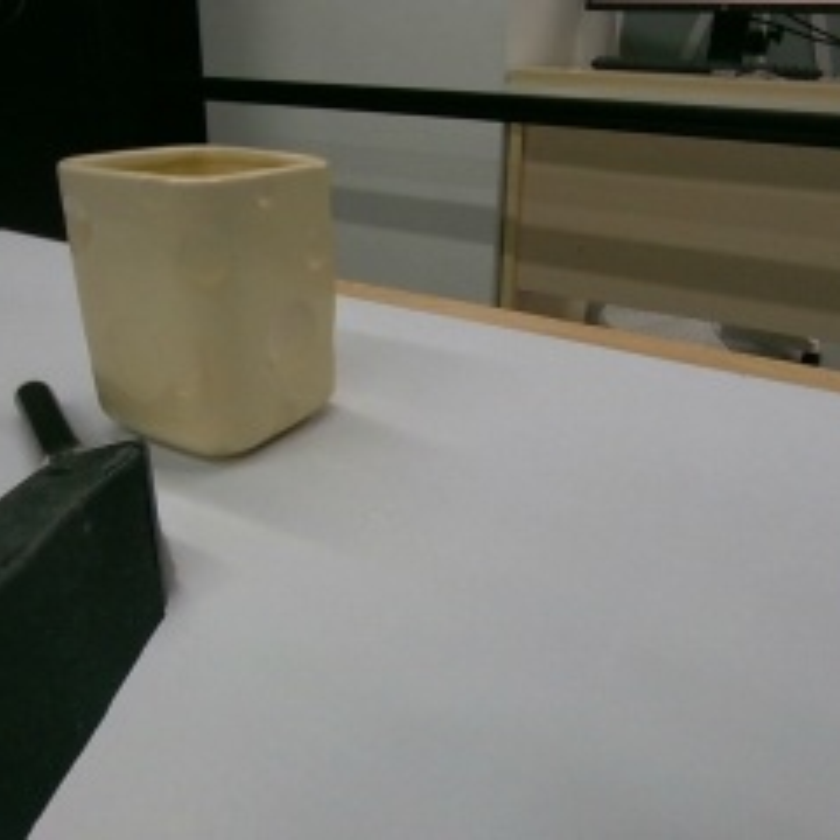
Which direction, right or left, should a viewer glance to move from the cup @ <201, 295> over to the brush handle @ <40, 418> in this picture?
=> left
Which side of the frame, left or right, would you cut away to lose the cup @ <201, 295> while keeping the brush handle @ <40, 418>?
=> right
